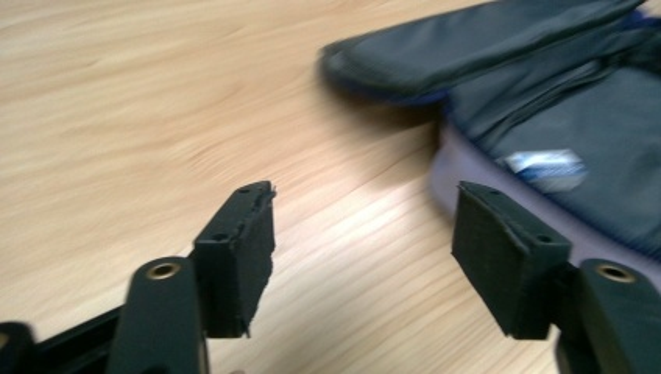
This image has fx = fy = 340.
Find the distance between the surface at (320, 150) and the pouch near (563, 102).
[1] 2.3 cm
[2] 4.4 cm
[3] 15.9 cm
[4] 8.3 cm
3
Tell me the distance between the surface at (130, 236) and the surface at (435, 275).
[1] 24.7 cm
[2] 13.6 cm
2
From where this photo was taken, how far away is the pouch near (563, 102)?
[1] 11.3 cm
[2] 6.0 cm
[3] 39.8 cm
[4] 21.2 cm
4
